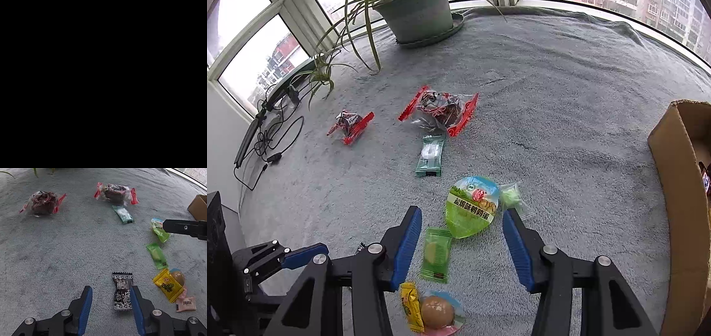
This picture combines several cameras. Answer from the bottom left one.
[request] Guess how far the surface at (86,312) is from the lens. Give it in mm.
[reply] 86mm
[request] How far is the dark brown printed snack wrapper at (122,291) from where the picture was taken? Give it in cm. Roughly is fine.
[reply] 14cm
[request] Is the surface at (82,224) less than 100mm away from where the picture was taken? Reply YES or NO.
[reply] NO
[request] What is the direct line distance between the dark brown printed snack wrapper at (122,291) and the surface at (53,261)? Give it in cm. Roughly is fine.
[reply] 10cm
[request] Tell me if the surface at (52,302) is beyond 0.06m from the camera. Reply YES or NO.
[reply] YES
